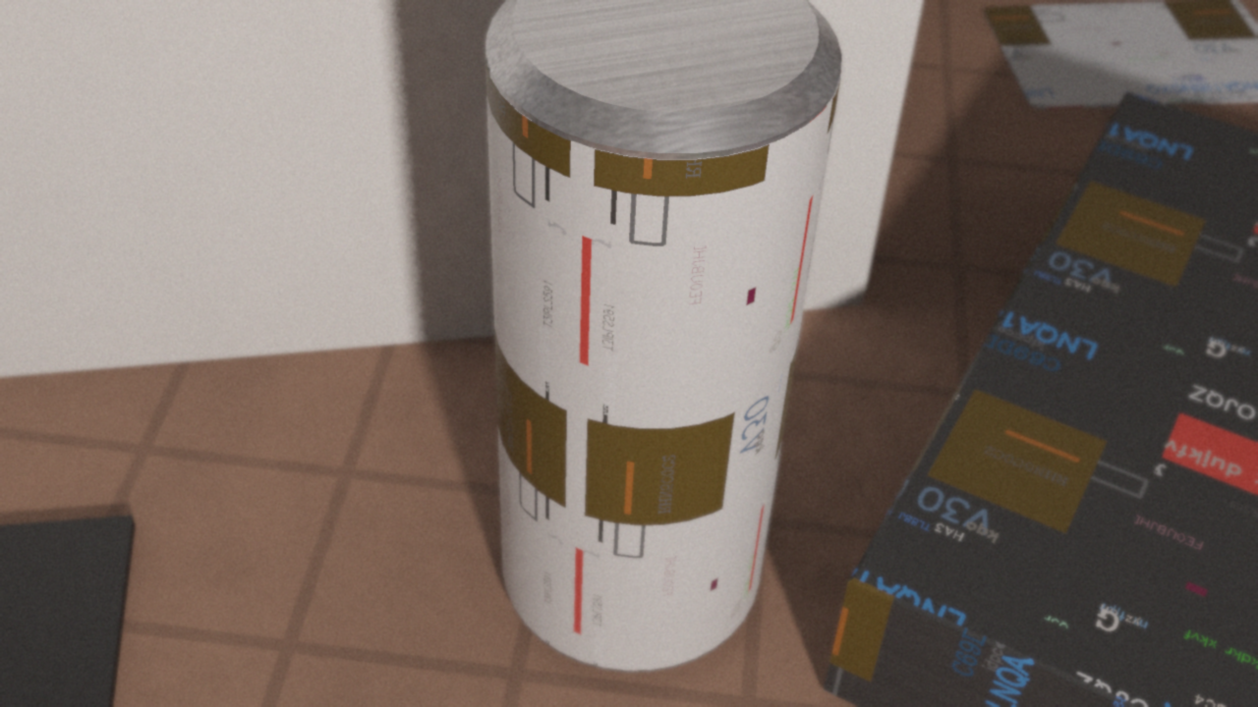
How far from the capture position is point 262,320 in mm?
350

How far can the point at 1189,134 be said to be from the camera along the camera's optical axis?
37.3 cm

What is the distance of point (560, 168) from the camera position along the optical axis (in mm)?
213

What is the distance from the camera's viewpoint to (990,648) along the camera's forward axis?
0.865ft

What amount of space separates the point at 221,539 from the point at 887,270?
178 millimetres

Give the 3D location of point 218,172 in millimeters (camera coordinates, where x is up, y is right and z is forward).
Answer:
(38, -87, 319)

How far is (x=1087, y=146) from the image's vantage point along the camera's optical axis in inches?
16.90

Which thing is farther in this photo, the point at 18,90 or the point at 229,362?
the point at 229,362

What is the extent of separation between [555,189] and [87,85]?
0.13 metres

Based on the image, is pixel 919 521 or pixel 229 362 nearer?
pixel 919 521

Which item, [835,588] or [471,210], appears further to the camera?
[471,210]

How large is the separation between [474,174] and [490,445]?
0.06 meters

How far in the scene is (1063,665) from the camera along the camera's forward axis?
260 millimetres

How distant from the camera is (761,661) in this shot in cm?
30.2

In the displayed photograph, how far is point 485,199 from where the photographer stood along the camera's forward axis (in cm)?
33.6

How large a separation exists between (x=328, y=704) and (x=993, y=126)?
0.836 feet

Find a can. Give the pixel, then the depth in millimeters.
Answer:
(649,305), 225 millimeters

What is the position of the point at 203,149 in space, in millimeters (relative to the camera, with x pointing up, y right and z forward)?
(43, -89, 314)
